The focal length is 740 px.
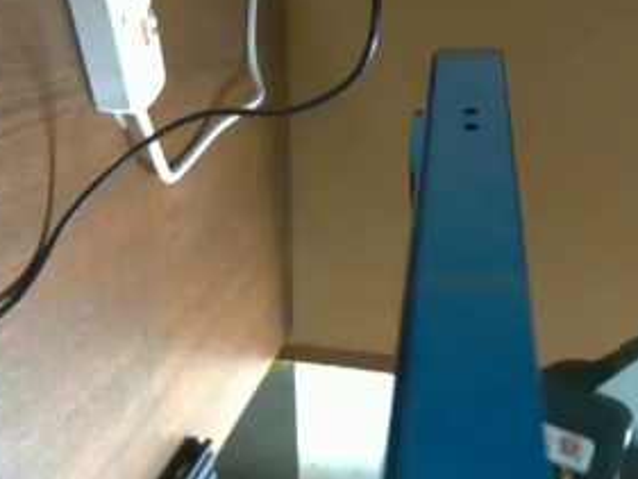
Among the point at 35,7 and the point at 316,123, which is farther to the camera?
the point at 316,123

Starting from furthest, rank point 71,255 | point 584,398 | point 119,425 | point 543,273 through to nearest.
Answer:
point 543,273 > point 119,425 > point 71,255 > point 584,398

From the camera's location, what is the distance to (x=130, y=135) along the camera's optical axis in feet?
1.825

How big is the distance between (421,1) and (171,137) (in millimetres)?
361

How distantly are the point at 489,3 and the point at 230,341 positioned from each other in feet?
1.500

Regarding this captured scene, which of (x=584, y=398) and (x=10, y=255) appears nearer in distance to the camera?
(x=584, y=398)

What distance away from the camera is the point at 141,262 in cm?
58.6

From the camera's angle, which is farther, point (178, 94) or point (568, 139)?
point (568, 139)

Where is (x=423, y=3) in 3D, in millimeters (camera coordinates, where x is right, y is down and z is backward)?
(118, -263, -828)

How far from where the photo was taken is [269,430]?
9.157 ft

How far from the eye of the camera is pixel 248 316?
840mm

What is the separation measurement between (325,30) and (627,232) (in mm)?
427

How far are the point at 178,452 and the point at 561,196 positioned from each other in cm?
49.7

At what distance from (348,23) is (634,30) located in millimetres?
325

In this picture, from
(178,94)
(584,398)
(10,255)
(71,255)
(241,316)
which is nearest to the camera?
(584,398)

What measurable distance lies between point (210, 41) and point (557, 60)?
0.372 m

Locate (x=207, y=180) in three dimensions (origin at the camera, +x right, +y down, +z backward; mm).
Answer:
(-95, -52, -696)

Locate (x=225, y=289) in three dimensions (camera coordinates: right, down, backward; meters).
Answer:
(-0.088, 0.050, -0.761)

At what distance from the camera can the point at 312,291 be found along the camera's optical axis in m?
1.006

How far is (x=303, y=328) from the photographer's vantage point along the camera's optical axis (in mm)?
1028

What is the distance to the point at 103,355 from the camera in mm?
540

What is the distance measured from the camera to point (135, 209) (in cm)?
56.8

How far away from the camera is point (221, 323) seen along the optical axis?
0.762 metres
